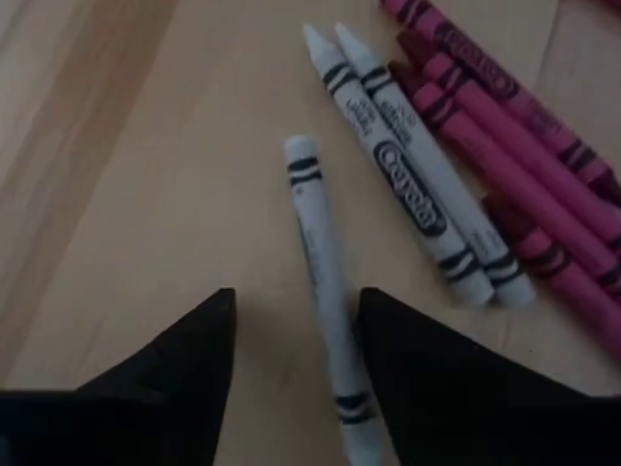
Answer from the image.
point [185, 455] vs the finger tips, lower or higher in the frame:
lower
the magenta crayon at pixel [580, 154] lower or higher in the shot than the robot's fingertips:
higher
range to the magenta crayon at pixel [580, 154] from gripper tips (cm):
7.8
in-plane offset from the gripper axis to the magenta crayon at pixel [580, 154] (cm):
right by 6.7, up by 4.0
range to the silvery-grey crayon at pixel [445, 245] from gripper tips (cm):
3.9
